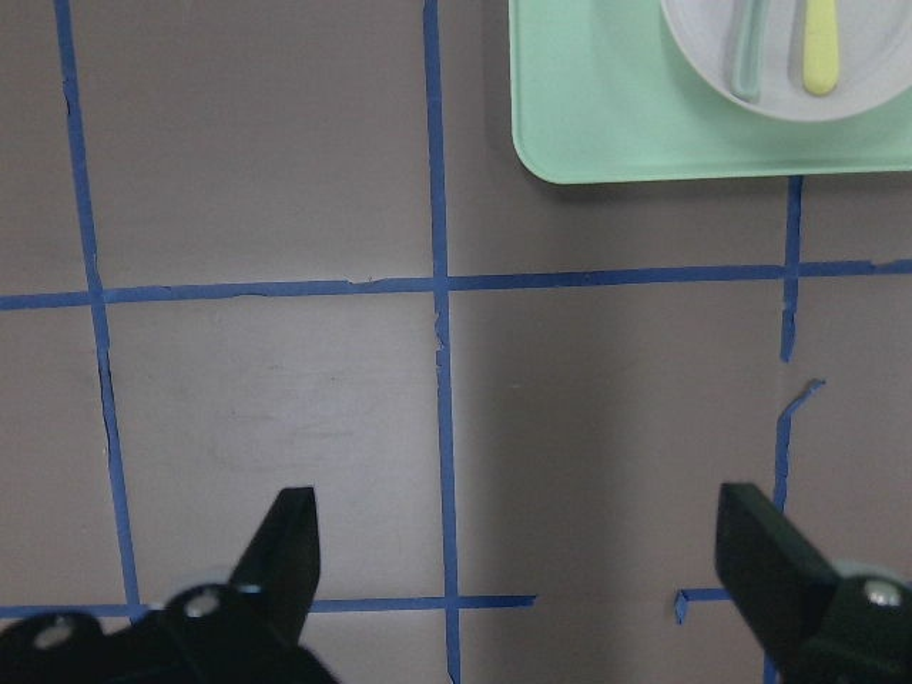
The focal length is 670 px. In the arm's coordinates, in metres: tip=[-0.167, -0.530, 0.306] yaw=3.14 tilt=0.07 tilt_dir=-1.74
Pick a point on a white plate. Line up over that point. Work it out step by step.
White plate: at (875, 27)
Where the gripper would land: (489, 334)
Error right in the picture ≈ 0.254 m
Error up in the picture ≈ 0.197 m
Picture right, in the arm's axes = (cos(yaw), sin(yaw)) = (cos(3.14), sin(3.14)) = (-1.000, 0.002)
Picture up, in the arm's axes = (-sin(yaw), cos(yaw)) = (-0.002, -1.000)
Move = error right × picture right + error up × picture up = 0.254 × (-1.000, 0.002) + 0.197 × (-0.002, -1.000) = (-0.254, -0.196) m
Target = tip + move = (-0.167, -0.530) + (-0.254, -0.196) = (-0.421, -0.726) m
Distance to move = √((-0.254)² + (-0.196)²) = 0.321 m
Lined up to begin with (within 0.02 m)? 0.321 ≥ 0.02, so no
